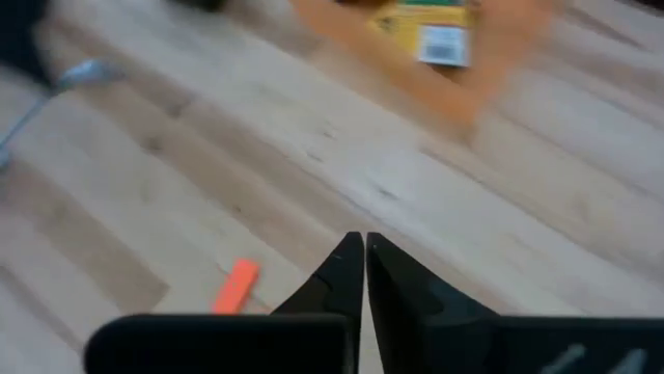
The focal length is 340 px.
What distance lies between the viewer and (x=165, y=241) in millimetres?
336

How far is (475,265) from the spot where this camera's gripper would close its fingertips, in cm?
21.9

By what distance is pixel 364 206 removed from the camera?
0.317 m

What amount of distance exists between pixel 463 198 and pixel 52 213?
42.8 centimetres

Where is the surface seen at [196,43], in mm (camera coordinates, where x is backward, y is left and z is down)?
(-396, 161, -171)

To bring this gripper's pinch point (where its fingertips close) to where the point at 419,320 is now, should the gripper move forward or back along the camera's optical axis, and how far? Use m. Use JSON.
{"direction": "back", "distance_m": 0.052}

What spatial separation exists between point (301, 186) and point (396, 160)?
3.78 inches

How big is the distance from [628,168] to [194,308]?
411mm

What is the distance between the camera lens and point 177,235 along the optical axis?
13.23 inches

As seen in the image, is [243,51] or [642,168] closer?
[642,168]

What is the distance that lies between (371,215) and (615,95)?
0.835 ft

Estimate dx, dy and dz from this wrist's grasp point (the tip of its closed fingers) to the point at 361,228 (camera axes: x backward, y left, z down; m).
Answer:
(-0.203, -0.017, 0.019)

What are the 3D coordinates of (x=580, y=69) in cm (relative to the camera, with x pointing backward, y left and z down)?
(-32.2, -24.0, -11.5)

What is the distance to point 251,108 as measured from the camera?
1.190 ft

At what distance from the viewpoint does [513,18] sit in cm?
34.6

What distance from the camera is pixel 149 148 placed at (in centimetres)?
36.7

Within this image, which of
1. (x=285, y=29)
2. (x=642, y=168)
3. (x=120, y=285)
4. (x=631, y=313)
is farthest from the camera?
(x=285, y=29)

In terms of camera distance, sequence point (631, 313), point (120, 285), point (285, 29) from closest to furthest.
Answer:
point (631, 313) → point (120, 285) → point (285, 29)

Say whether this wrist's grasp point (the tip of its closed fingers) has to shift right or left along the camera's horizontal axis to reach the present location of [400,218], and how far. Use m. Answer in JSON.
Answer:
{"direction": "right", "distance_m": 0.053}

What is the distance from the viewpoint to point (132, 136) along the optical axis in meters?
0.374

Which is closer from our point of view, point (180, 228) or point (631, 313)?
point (631, 313)

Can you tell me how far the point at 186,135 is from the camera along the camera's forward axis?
36.5 cm

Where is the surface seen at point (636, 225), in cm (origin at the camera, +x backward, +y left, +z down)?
(-28.1, -25.6, 3.2)

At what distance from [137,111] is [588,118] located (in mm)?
467

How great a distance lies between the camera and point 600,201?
28.9 cm

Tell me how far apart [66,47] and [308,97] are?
330 mm

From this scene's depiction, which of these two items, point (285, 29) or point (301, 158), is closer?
point (301, 158)
